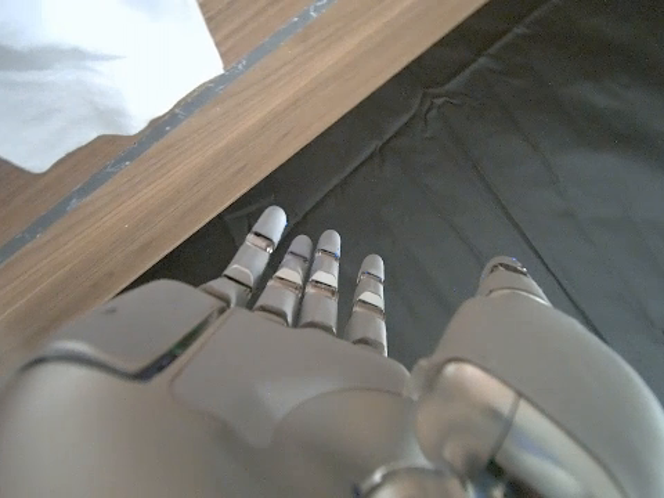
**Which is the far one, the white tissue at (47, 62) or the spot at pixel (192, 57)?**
The spot at pixel (192, 57)

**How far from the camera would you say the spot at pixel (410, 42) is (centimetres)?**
About 48.0 centimetres

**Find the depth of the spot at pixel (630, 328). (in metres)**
About 0.547 metres

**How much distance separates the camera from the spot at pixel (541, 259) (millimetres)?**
About 547 millimetres

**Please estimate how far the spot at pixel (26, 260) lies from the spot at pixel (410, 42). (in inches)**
About 21.2 inches

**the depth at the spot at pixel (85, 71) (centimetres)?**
About 18.5 centimetres

